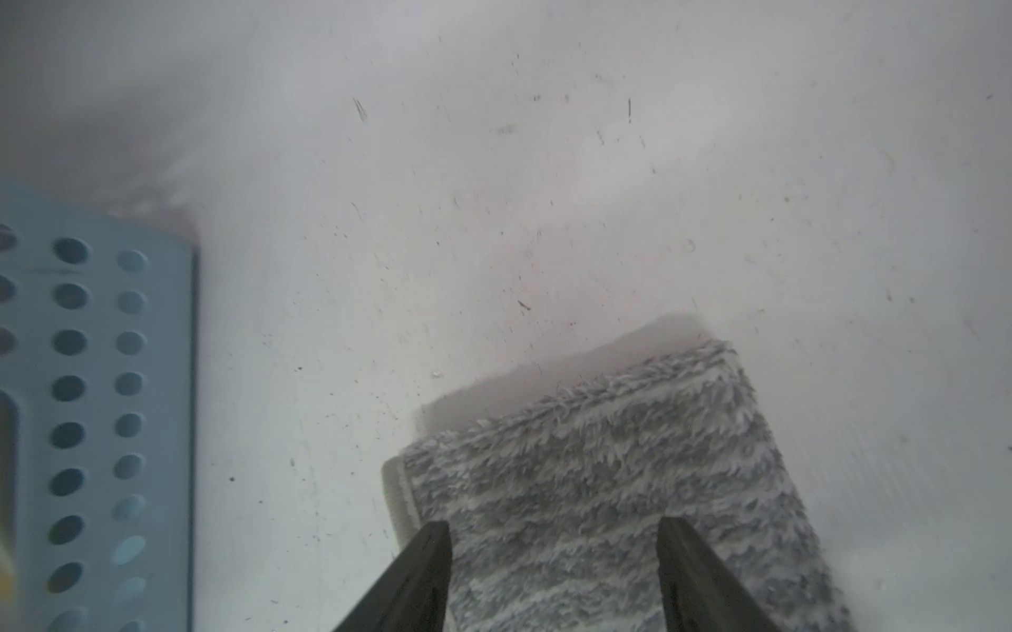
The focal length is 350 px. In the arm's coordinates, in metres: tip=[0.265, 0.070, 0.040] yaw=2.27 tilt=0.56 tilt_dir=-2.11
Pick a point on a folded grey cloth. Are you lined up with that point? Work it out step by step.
Folded grey cloth: pixel (602, 466)
Spot straight below the gripper: (538, 492)
Offset right in the picture: about 0.021 m
Offset up in the picture: about 0.009 m
Picture right, in the arm's axes = (cos(yaw), sin(yaw)) = (cos(2.27), sin(2.27)) = (-0.644, 0.765)
Picture up, in the arm's axes = (-sin(yaw), cos(yaw)) = (-0.765, -0.644)
Move = offset right * picture right + offset up * picture up = 0.021 * (-0.644, 0.765) + 0.009 * (-0.765, -0.644) = (-0.020, 0.010) m
Goal = tip + move = (0.265, 0.070) + (-0.020, 0.010) = (0.245, 0.080) m
Length of the move = sqrt((-0.020)^2 + 0.010^2) = 0.022 m
Lined up (within 0.02 m)? 0.022 >= 0.02, so no
